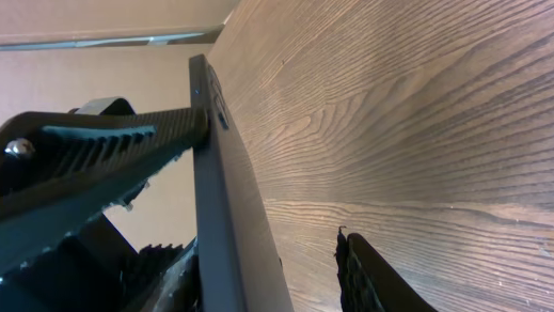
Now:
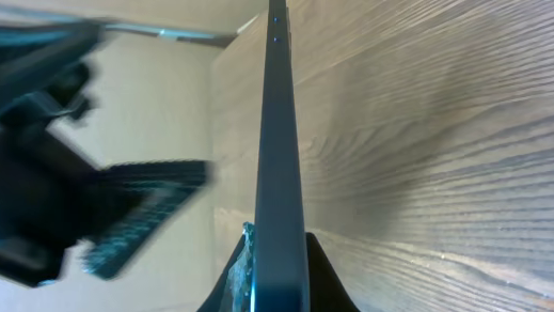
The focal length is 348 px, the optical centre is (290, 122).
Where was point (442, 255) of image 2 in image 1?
[451, 206]
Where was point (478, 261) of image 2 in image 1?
[486, 204]
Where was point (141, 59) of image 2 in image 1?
[136, 69]
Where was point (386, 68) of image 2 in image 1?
[366, 29]
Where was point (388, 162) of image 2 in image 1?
[384, 124]
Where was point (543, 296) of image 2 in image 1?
[553, 227]
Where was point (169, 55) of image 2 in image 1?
[162, 60]
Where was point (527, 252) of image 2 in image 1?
[531, 187]
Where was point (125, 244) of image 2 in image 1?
moved
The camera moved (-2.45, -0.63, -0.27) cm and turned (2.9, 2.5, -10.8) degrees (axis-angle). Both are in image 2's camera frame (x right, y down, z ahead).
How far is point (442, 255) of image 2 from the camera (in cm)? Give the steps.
In image 1: (451, 206)
Lens distortion: small
Corrected for the turn = (451, 206) rotated by (-2.9, -2.5, 10.8) degrees = (415, 250)
Parallax in x = 415 - 442 = -27 px
Pixels from centre = 415 - 290 = 125 px
Depth = (focal length * move right - pixels from centre * move ahead) / parallax = (348 * (-2.45) - 125 * (-0.27)) / (-27) = (-852.6 - (-33.75)) / (-27) = -818.85 / (-27) = 30.3 cm
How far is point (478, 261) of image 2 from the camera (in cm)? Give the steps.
In image 1: (486, 204)
Lens distortion: small
Corrected for the turn = (486, 204) rotated by (-2.9, -2.5, 10.8) degrees = (449, 255)
Parallax in x = 449 - 478 = -29 px
Pixels from centre = 449 - 290 = 159 px
Depth = (focal length * move right - pixels from centre * move ahead) / parallax = (348 * (-2.45) - 159 * (-0.27)) / (-29) = (-852.6 - (-42.93)) / (-29) = -809.67 / (-29) = 27.9 cm
